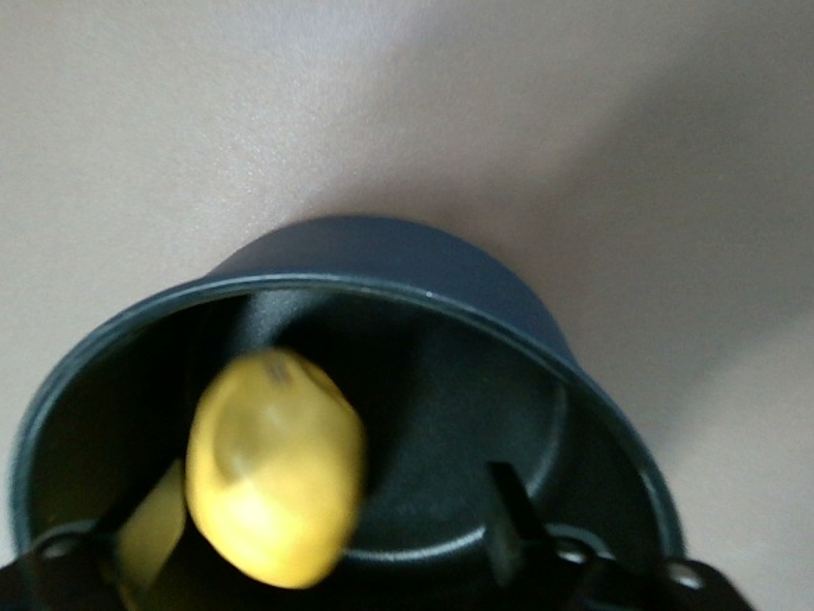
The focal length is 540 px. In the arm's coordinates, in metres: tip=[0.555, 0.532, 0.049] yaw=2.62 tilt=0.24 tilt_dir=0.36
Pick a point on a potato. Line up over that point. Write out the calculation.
Potato: pixel (275, 479)
Spot straight below the gripper: (337, 474)
Gap right in the picture ≈ -0.015 m
Gap up in the picture ≈ 0.006 m
Picture right, in the arm's axes = (cos(yaw), sin(yaw)) = (cos(2.62), sin(2.62)) = (-0.867, 0.498)
Picture up, in the arm's axes = (-sin(yaw), cos(yaw)) = (-0.498, -0.867)
Move = gap right · picture right + gap up · picture up = -0.015 · (-0.867, 0.498) + 0.006 · (-0.498, -0.867) = (0.010, -0.013) m
Goal = tip + move = (0.555, 0.532) + (0.010, -0.013) = (0.565, 0.519) m
Length of the move = √(0.010² + (-0.013)²) = 0.016 m
Lined up before moving (within 0.02 m)? 0.016 < 0.02, so yes
